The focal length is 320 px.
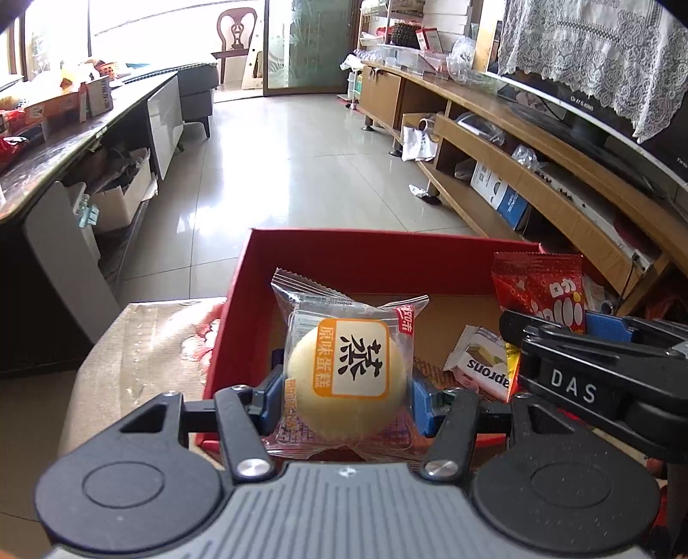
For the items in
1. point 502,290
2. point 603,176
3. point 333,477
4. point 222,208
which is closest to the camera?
point 333,477

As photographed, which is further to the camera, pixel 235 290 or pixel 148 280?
pixel 148 280

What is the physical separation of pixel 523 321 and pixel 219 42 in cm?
368.7

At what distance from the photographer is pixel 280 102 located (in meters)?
1.898

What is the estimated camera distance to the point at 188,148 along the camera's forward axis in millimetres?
1251

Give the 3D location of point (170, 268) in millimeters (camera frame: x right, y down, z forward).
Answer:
(-436, -72, 699)

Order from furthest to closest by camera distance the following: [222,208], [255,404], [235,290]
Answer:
1. [222,208]
2. [235,290]
3. [255,404]

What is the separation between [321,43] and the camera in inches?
76.68

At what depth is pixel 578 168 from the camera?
405mm

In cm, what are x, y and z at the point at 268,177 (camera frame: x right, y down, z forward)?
(-28.3, -43.0, 106.1)

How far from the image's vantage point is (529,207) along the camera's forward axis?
0.647m

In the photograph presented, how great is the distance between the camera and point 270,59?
6.329 feet

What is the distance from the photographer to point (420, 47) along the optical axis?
1.059 metres

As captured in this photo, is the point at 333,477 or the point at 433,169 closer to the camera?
the point at 333,477

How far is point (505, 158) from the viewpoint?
23.00 inches

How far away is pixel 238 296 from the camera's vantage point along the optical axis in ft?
0.707

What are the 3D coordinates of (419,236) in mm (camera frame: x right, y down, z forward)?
(62, -53, 267)

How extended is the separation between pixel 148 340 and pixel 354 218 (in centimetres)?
74.0

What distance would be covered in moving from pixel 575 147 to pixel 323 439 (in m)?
0.767

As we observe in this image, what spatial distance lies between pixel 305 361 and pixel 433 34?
150.1 cm

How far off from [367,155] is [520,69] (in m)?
0.754

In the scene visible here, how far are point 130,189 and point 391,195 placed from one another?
787 millimetres
